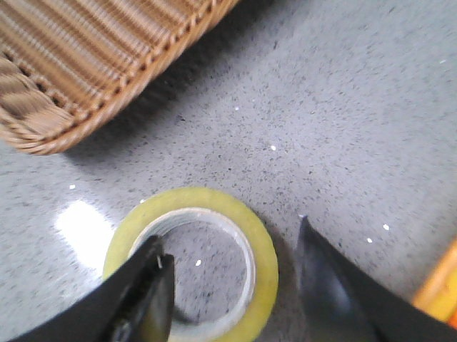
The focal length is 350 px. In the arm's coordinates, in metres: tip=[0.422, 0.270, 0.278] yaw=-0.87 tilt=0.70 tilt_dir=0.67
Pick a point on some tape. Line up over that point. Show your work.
Tape: at (173, 206)
Where the gripper would land: (228, 275)
Offset right in the image ≈ -0.037 m
Offset up in the image ≈ 0.042 m
Image right, in the arm's axes = (cos(yaw), sin(yaw)) = (cos(-0.87), sin(-0.87)) = (0.645, -0.764)
Image up, in the arm's axes = (-sin(yaw), cos(yaw)) = (0.764, 0.645)
Move = offset right × image right + offset up × image up = -0.037 × (0.645, -0.764) + 0.042 × (0.764, 0.645) = (0.008, 0.055) m
New position = tip + move = (0.422, 0.270) + (0.008, 0.055) = (0.430, 0.325) m
Distance to move = √(0.008² + 0.055²) = 0.056 m
Lined up before moving (within 0.02 m)? 0.056 ≥ 0.02, so no
